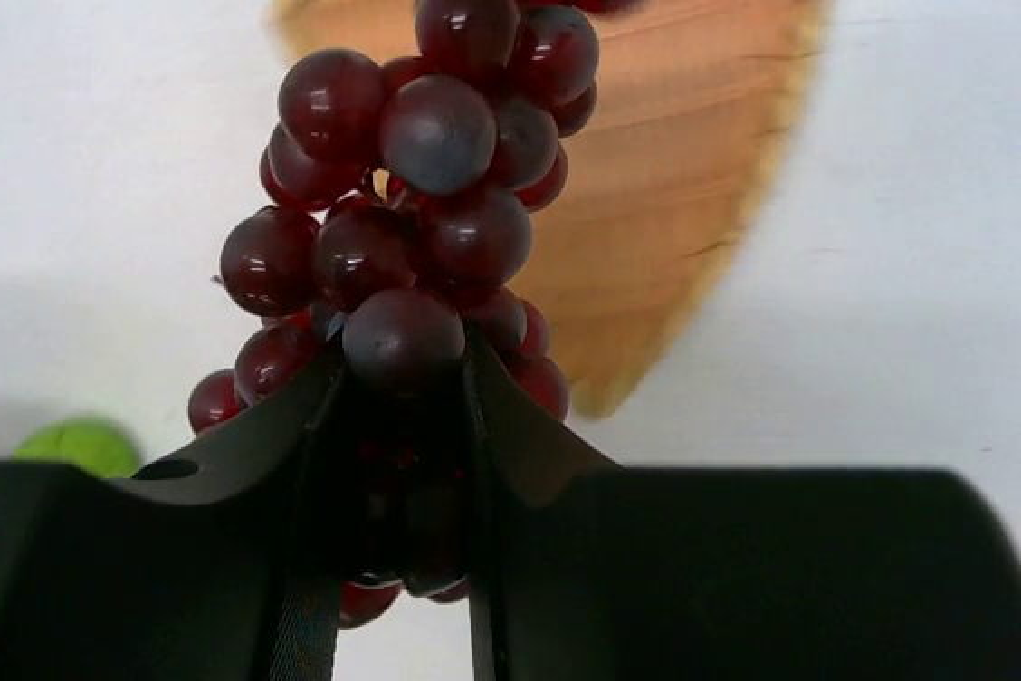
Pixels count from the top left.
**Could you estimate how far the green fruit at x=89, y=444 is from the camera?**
I'd say 0.401 metres.

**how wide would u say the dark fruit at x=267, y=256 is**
Looks like 0.018 metres.

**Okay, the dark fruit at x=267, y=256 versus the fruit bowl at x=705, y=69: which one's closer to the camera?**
It looks like the dark fruit is nearer.

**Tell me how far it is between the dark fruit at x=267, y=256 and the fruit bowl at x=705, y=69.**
Roughly 0.213 metres.

